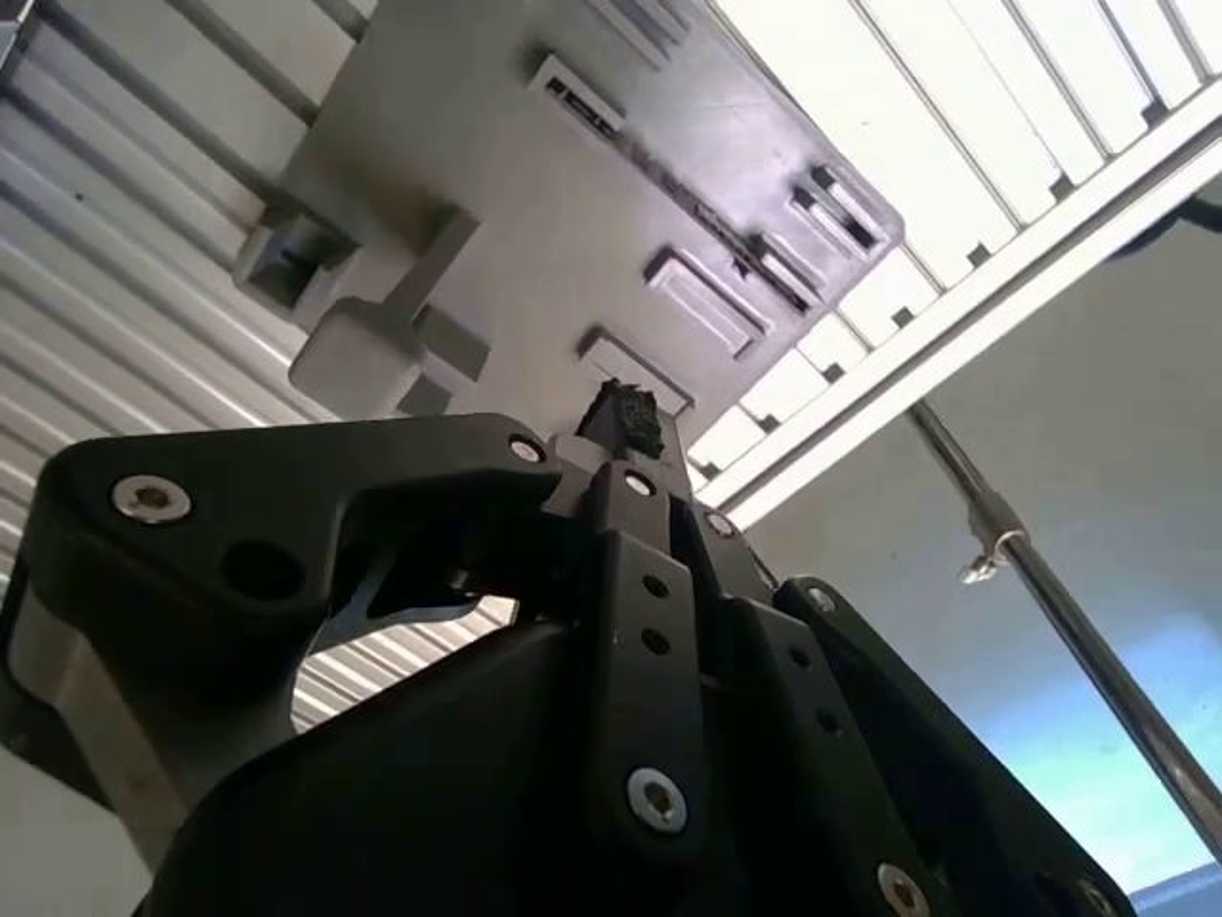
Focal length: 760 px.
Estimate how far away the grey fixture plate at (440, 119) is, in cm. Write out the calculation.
Actual size ≈ 16.1 cm
Edges: (442, 308), (734, 42)
Size in the image = √((734 − 442)² + (308 − 42)²) = 395 px
Depth = focal length × actual size ÷ size in the image = 760 × 16.1 ÷ 395 = 31.0 cm
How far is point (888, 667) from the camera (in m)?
0.100
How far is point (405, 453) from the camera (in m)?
0.095
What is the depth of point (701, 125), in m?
0.296
